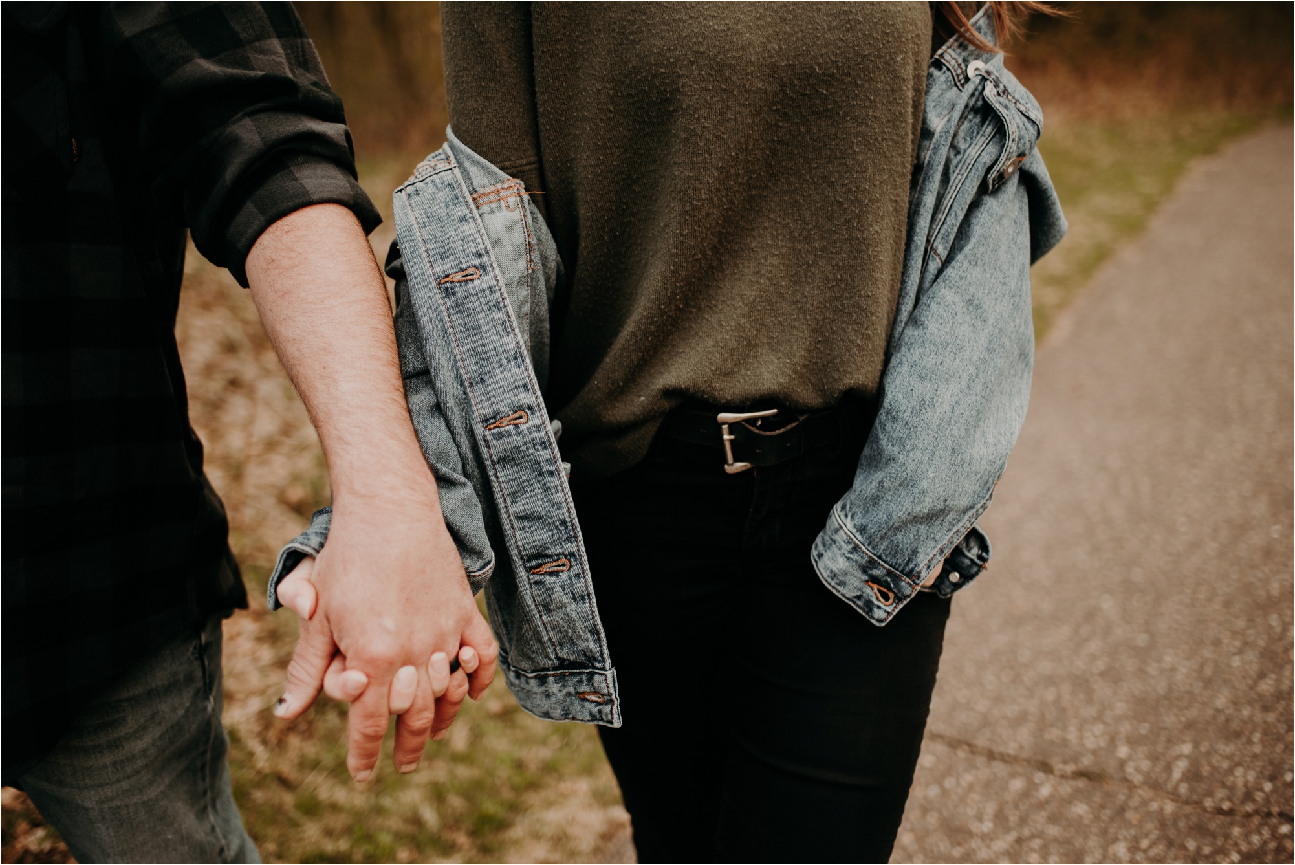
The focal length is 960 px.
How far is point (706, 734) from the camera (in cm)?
73.5
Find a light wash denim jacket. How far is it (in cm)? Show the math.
Position in the image: (903, 459)
Edges: (281, 556), (1058, 239)
Size in the image = √((1058 - 281)² + (556 - 239)²) = 839 px
Real size ≈ 53.5 cm
Distance = focal length · real size / size in the image = 960 · 53.5 / 839 = 61.2 cm
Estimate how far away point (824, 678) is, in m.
0.66
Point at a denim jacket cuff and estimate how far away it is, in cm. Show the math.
Position in the image: (883, 578)
Edges: (815, 569), (982, 570)
Size in the image = √((982 - 815)² + (570 - 569)²) = 167 px
Real size ≈ 10.9 cm
Distance = focal length · real size / size in the image = 960 · 10.9 / 167 = 62.7 cm
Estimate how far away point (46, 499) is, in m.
0.57
